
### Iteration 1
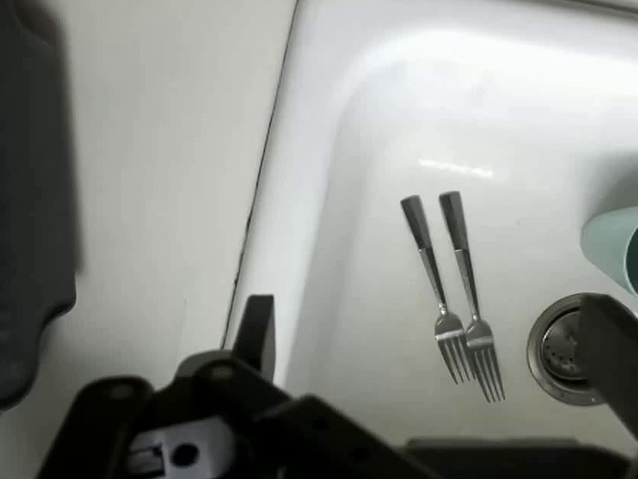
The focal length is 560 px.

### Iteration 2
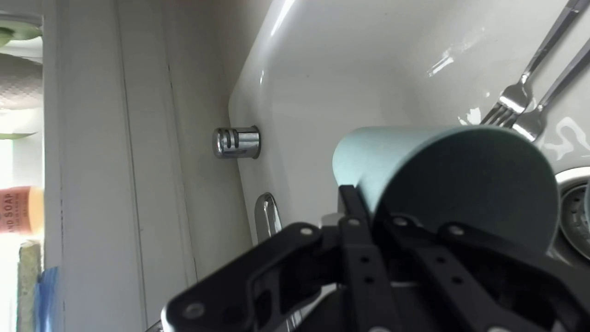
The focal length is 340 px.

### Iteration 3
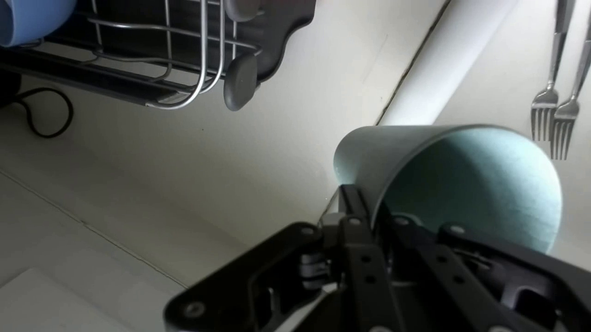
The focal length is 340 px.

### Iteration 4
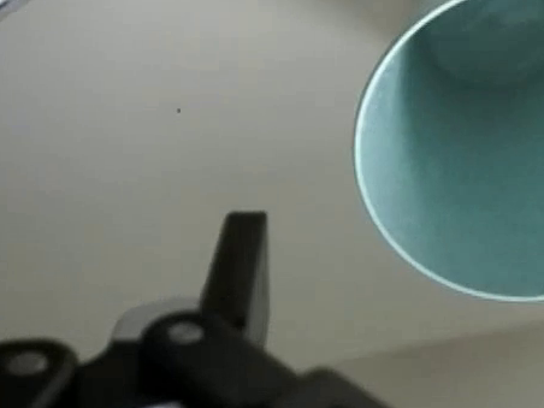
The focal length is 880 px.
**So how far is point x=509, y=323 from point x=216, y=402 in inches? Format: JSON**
{"answer_in": 12.2}

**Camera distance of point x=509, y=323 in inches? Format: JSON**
{"answer_in": 15.4}

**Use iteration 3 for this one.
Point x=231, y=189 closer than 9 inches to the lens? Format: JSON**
{"answer": false}

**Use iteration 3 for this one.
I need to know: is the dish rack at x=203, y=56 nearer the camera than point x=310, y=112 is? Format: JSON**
{"answer": true}

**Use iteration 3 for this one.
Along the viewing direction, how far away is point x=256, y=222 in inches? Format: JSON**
{"answer_in": 18.2}

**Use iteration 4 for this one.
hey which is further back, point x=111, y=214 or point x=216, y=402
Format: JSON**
{"answer": "point x=111, y=214"}

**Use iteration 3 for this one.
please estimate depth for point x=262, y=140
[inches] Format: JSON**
{"answer_in": 15.8}

